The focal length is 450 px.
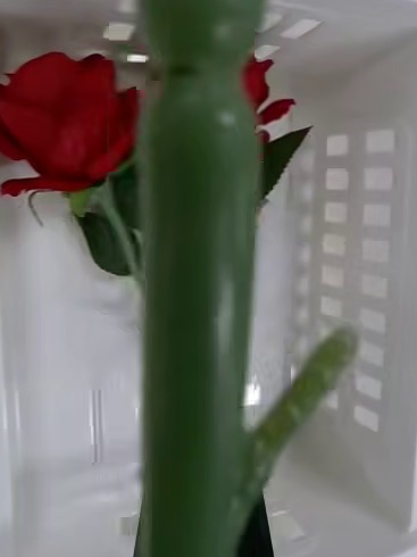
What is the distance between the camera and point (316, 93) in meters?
0.331

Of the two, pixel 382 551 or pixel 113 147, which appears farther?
pixel 382 551

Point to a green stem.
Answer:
[194, 256]

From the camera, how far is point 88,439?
31.2 centimetres

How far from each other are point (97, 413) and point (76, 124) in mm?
196

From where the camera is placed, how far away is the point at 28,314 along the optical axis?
10.97 inches

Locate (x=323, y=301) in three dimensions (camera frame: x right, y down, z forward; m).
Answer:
(0.091, 0.018, 0.360)

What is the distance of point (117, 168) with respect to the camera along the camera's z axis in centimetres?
23.2

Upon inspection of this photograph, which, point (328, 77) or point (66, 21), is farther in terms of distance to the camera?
point (328, 77)

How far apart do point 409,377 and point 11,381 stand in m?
0.258

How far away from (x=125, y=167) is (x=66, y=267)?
0.269ft

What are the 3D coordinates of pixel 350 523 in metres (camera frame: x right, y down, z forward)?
(0.100, 0.172, 0.329)

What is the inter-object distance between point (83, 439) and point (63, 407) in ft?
0.093

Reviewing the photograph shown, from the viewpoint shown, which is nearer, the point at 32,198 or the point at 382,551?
the point at 32,198

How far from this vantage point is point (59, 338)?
0.950 feet

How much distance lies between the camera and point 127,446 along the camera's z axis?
12.83 inches

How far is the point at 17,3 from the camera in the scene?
20.8 cm

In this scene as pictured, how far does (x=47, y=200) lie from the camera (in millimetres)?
270
